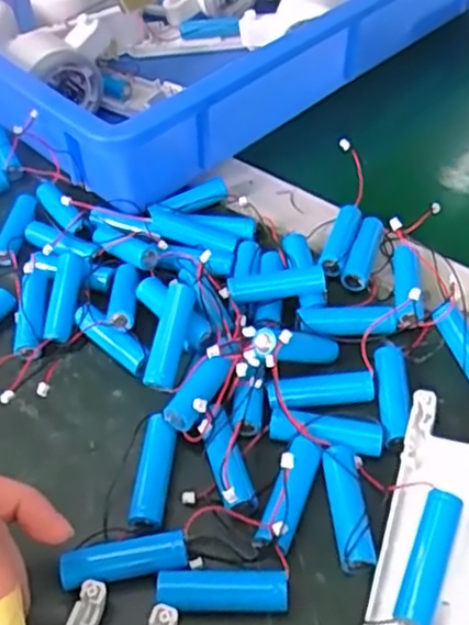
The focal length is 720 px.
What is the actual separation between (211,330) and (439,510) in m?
0.131

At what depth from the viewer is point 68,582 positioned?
29.4cm

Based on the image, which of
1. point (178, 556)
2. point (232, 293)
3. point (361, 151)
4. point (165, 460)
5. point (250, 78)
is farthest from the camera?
point (361, 151)

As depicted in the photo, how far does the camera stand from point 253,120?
0.452 m

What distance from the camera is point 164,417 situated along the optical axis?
0.328 metres

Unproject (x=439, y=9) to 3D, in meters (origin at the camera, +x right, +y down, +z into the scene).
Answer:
(0.159, -0.235, 0.539)

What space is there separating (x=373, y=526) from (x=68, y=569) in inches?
4.81

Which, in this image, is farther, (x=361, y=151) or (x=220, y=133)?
(x=361, y=151)

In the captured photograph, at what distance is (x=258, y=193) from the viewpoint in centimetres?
45.2

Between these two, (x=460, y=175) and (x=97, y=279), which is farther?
(x=460, y=175)

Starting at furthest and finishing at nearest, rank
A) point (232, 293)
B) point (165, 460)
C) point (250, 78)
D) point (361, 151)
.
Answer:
point (361, 151)
point (250, 78)
point (232, 293)
point (165, 460)

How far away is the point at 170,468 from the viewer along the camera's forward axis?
33.0cm

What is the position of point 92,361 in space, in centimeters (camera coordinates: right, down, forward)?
(-7.4, 2.5, 37.6)

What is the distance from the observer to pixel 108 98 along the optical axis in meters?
0.499

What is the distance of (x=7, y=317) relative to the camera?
1.277 feet

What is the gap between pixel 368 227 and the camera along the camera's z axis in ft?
1.335

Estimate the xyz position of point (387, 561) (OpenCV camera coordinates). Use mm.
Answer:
(59, 96, 297)

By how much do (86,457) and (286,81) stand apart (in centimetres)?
25.7

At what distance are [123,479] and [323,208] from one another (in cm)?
20.8

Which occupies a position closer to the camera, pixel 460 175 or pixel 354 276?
pixel 354 276

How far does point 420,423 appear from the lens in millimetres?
321

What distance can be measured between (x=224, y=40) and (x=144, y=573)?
0.408 meters

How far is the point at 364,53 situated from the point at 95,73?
0.626 ft
